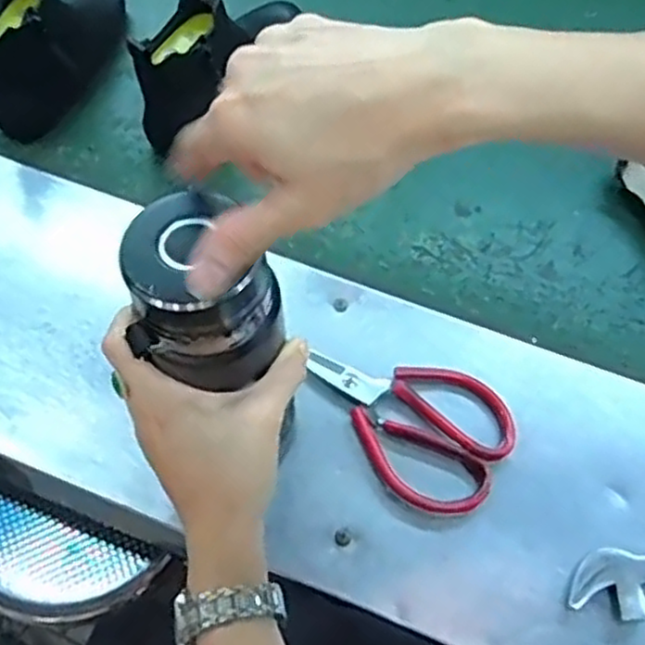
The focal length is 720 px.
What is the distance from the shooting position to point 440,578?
1.609 feet

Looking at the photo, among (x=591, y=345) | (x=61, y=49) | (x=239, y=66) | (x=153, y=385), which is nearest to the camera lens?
(x=239, y=66)

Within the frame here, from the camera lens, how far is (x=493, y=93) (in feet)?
0.824

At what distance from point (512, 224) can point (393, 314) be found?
0.176 m

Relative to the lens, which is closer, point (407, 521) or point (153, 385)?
point (153, 385)

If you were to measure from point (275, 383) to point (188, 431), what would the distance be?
0.172ft

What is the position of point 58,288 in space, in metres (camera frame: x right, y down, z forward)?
(-0.212, -0.030, 0.597)

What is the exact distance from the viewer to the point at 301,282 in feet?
1.957

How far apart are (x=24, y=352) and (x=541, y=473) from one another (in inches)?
15.63

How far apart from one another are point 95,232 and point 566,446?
41.4 cm

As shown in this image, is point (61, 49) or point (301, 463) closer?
point (301, 463)

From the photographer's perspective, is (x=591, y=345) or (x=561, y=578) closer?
(x=561, y=578)

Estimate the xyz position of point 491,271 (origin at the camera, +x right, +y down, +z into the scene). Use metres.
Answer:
(0.154, -0.049, 0.647)

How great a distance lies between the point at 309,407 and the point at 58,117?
40.5 centimetres

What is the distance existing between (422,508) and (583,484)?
0.383 feet

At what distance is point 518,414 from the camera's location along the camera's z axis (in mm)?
542

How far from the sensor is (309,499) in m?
0.525

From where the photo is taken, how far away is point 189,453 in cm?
37.9

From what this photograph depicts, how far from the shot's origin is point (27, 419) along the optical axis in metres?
0.545

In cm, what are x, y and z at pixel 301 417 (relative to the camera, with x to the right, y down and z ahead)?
(-1.5, 6.9, 55.3)

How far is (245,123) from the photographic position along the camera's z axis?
0.274 metres

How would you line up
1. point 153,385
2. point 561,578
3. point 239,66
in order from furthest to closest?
1. point 561,578
2. point 153,385
3. point 239,66

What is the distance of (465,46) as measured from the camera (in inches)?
10.04
